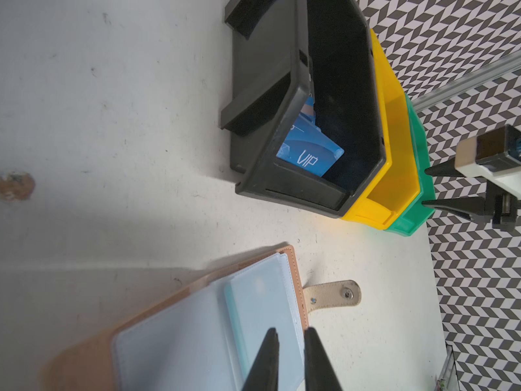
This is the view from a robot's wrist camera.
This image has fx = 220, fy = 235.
To bring the yellow bin located at <392, 189> to the middle of the view, should the viewport pan left or right? right
Turning the camera which way, left or right, would succeed in moving the yellow bin located at <392, 189> toward the centre of the frame? right
